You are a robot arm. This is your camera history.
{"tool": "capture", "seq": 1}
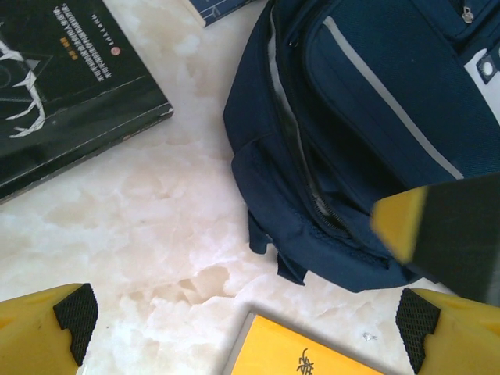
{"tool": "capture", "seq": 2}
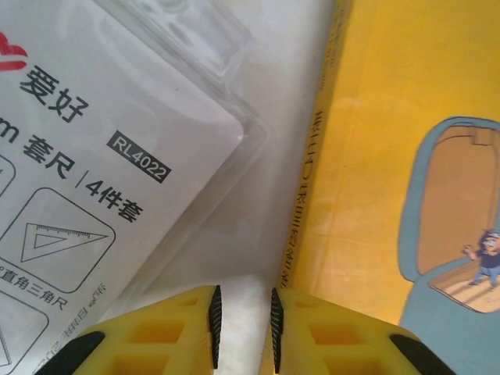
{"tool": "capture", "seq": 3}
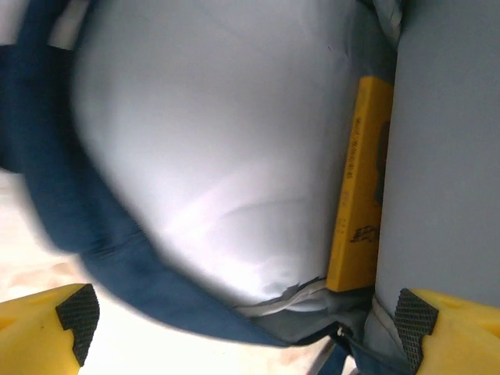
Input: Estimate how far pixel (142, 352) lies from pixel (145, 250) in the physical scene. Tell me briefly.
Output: 3.0 inches
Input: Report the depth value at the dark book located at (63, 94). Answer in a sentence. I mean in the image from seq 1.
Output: The dark book located at (63, 94) sits about 8.5 inches away.
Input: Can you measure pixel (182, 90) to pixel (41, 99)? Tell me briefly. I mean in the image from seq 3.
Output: approx 3.5 inches
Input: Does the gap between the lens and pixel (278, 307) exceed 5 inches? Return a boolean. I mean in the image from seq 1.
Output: true
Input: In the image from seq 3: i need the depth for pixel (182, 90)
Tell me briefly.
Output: Somewhere near 8.7 inches.
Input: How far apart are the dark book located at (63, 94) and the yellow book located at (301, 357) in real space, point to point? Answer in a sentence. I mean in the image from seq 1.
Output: That's roughly 10.5 inches.
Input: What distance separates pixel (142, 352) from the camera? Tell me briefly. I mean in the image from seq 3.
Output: Estimated at 8.6 inches.
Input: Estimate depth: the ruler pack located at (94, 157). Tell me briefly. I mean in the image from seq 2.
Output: Depth: 3.2 inches.
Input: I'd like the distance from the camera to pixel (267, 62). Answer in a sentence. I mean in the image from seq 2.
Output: The camera is 3.5 inches from pixel (267, 62).
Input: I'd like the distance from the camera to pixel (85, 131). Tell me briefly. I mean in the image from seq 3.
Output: Somewhere near 7.5 inches.
